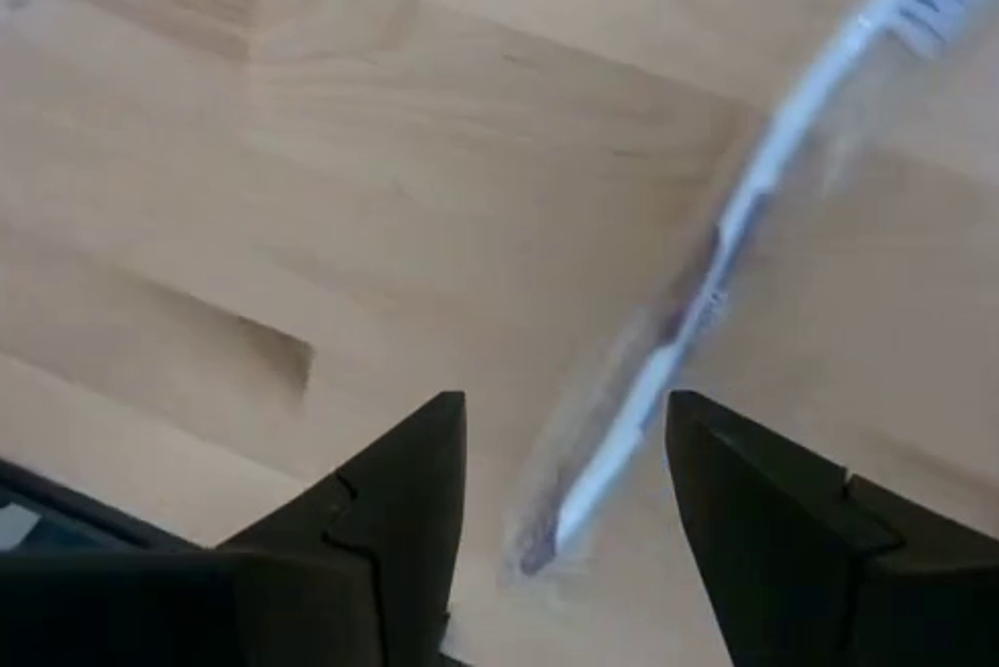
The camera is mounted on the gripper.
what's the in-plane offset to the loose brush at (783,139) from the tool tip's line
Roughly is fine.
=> 5 cm to the right; 4 cm up.
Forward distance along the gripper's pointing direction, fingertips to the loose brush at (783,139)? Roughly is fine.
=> 5 cm.
